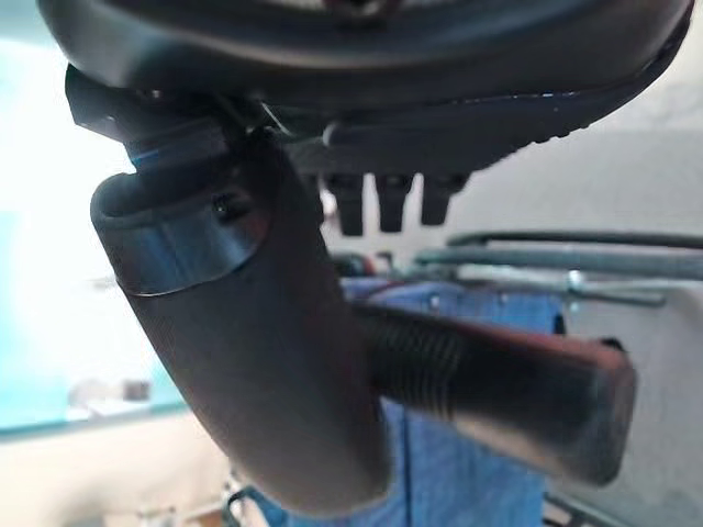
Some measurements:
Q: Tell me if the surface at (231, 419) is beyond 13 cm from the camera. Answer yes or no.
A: No.
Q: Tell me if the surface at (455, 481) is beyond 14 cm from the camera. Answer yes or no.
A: Yes.
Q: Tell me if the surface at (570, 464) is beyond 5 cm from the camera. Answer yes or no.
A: Yes.
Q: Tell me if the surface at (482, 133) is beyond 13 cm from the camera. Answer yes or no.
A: No.
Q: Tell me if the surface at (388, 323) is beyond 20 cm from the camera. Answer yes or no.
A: No.
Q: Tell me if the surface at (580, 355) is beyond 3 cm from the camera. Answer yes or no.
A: Yes.
